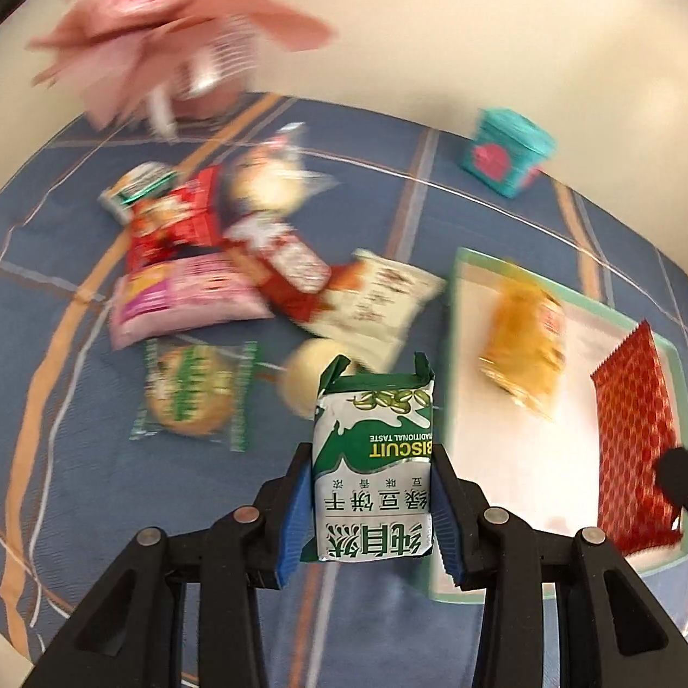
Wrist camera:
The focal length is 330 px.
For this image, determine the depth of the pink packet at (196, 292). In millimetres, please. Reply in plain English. The distance between the lens and the pink packet at (196, 292) is 177 mm.
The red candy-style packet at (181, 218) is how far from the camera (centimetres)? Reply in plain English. The red candy-style packet at (181, 218) sits 19.7 cm from the camera.
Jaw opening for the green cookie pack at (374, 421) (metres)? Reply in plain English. The width of the green cookie pack at (374, 421) is 0.038 m.
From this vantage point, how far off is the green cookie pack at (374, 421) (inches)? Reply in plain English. Measured from the camera, the green cookie pack at (374, 421) is 4.2 in away.
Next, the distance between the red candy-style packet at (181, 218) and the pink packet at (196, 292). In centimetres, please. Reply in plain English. A string stretched from the red candy-style packet at (181, 218) to the pink packet at (196, 292) would measure 7.3 cm.
